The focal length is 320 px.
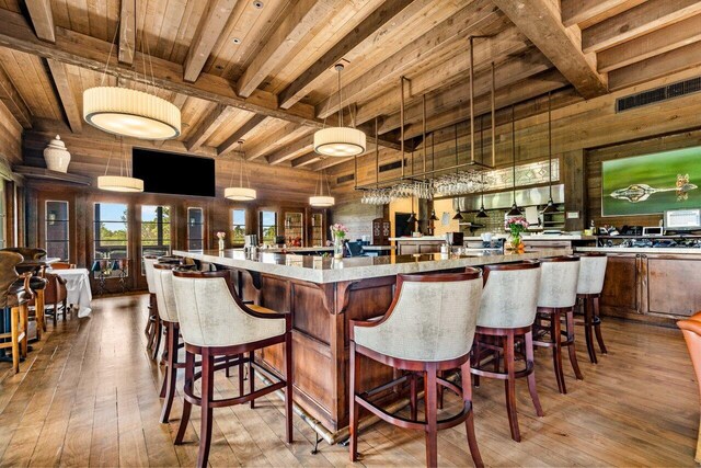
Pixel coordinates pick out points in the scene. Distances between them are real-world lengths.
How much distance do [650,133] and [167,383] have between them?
22.3 feet

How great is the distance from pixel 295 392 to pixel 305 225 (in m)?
8.09

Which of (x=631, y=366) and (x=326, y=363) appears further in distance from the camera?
(x=631, y=366)

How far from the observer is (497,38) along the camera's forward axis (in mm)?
3783

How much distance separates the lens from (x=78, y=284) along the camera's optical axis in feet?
16.4

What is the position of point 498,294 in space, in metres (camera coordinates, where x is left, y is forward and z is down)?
(-0.92, 1.98, 0.37)

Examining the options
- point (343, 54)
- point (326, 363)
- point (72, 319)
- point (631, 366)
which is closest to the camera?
point (326, 363)

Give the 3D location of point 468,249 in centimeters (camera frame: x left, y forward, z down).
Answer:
(-137, 373, 18)

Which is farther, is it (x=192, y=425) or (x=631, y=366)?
(x=631, y=366)

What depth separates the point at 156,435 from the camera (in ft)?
6.41

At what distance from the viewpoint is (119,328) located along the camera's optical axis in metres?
4.30

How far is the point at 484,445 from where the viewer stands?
1.83m

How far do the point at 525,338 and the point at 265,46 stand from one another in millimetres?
3969

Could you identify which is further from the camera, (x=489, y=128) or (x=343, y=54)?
(x=489, y=128)

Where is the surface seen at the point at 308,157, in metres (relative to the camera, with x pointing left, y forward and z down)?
(1.21, 9.18, -2.20)

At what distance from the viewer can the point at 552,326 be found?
2.52 metres

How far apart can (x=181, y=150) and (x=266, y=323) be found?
759cm

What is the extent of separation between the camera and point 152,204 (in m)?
7.77

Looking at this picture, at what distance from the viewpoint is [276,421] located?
212 centimetres

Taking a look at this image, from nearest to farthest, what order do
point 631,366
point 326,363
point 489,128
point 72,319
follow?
point 326,363 < point 631,366 < point 72,319 < point 489,128

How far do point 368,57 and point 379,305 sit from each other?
347cm

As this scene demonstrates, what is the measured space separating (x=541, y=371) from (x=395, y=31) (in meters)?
3.78

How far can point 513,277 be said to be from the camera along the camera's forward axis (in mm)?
1946
